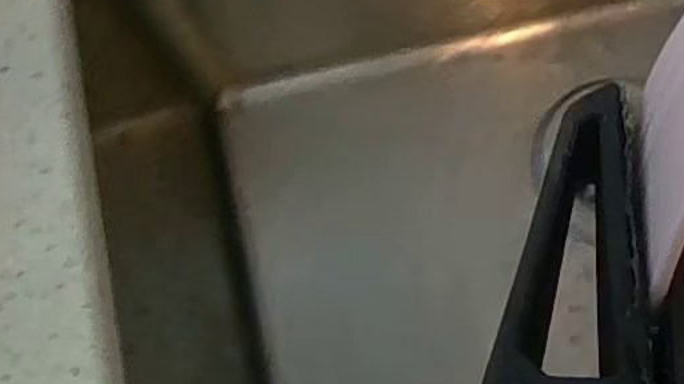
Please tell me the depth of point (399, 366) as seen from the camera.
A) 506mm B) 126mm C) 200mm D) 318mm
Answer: A
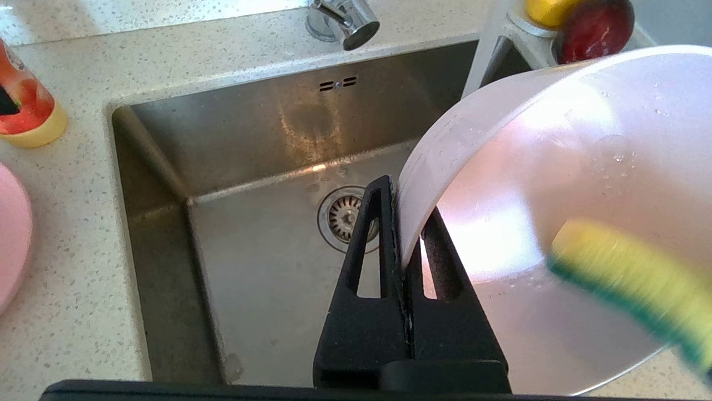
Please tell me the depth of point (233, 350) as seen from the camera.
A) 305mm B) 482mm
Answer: B
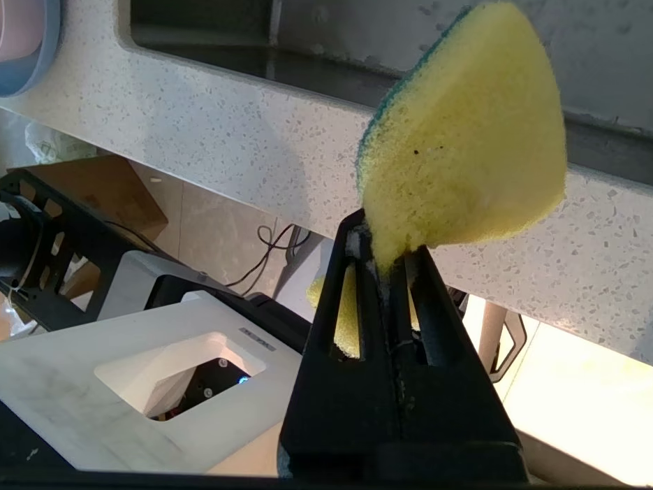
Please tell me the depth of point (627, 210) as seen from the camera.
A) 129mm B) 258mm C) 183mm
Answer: B
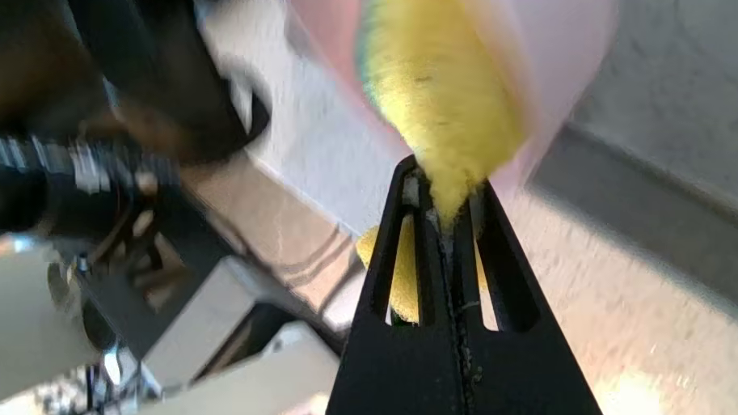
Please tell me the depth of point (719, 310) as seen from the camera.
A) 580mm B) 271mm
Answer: B
